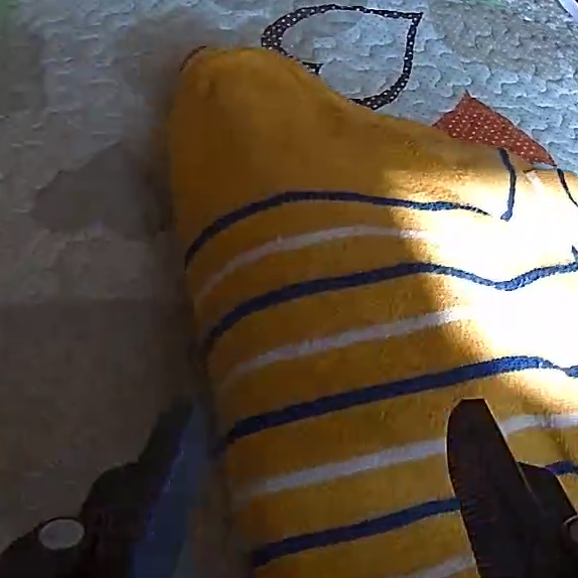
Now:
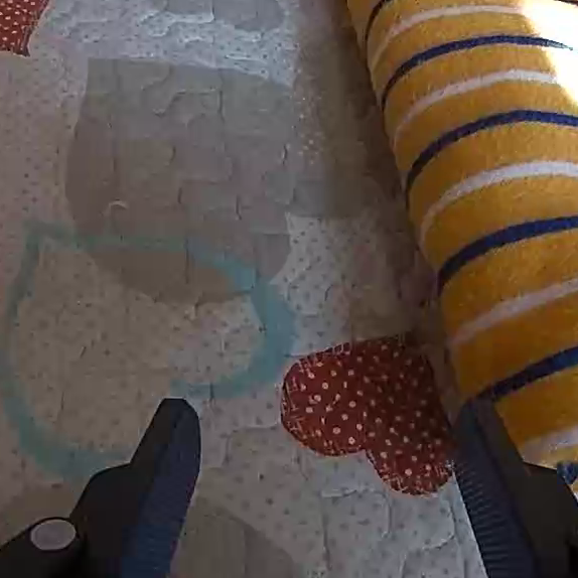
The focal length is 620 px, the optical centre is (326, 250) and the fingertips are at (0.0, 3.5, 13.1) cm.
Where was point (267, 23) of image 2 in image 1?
[154, 226]
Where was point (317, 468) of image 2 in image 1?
out of view
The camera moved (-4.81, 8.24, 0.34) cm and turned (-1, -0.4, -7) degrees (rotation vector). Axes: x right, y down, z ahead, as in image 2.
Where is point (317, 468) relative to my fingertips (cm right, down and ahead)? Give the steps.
Match in image 1: out of view, so can't triangulate
Depth by eye ≈ 17.2 cm
Right of the camera ≈ -0.3 cm
Down from the camera ≈ 6.3 cm
Offset = (right, down, depth) - fingertips = (-0.3, 6.3, 17.2) - (0.0, 3.5, 13.1) = (-0.3, 2.8, 4.1) cm
Between the fingers? no
